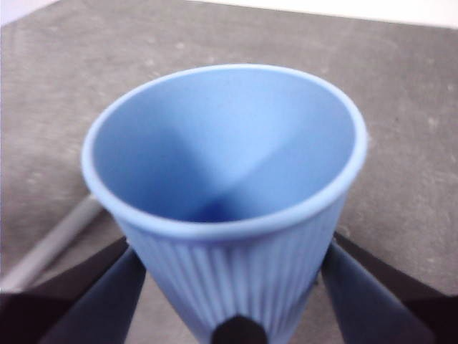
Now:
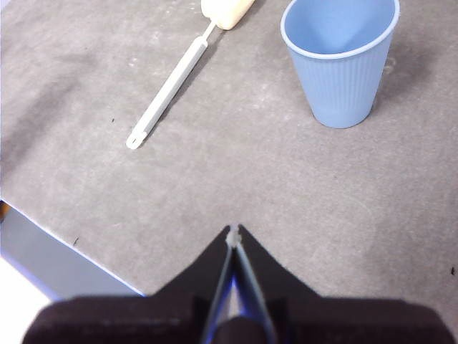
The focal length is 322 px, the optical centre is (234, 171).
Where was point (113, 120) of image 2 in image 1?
out of view
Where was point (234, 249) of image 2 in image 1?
on the gripper
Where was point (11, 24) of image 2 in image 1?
out of view
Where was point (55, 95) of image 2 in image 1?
out of view
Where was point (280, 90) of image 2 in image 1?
hidden
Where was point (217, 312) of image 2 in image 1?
on the gripper
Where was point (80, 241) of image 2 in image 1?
out of view
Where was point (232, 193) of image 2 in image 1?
out of view
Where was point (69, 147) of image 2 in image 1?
out of view
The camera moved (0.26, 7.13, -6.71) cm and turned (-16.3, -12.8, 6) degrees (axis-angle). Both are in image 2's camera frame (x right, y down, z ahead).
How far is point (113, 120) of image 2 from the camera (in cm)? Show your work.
Same point in image 1: out of view, so can't triangulate
Estimated depth: about 41.7 cm
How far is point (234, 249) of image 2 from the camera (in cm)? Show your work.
Same point in image 1: it moves with the camera, so can't triangulate
Estimated depth: about 11.1 cm
